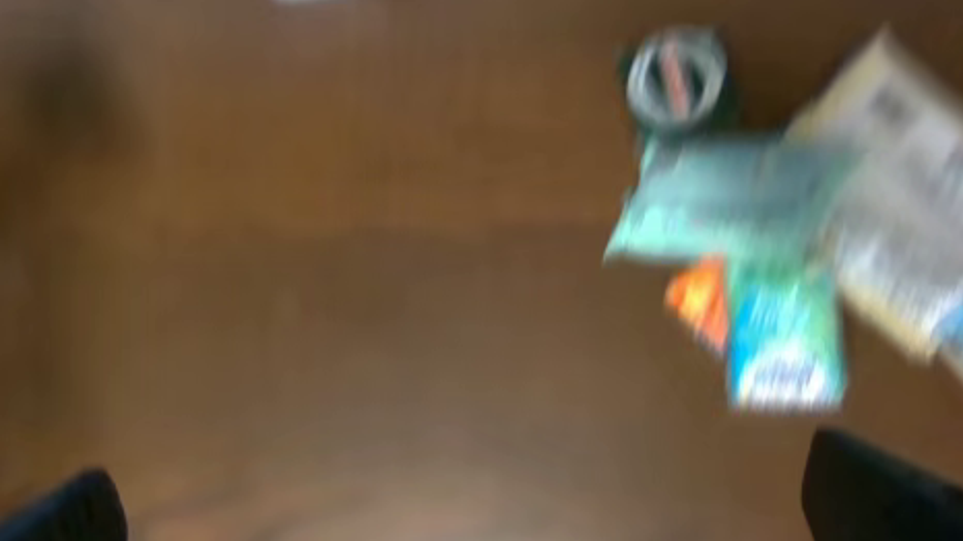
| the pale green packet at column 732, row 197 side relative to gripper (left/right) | Right |
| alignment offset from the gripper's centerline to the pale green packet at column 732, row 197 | 6.2 inches to the right, 2.0 inches down |
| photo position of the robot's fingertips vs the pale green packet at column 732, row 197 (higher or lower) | Lower |
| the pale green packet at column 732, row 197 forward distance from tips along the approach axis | 10.9 inches |
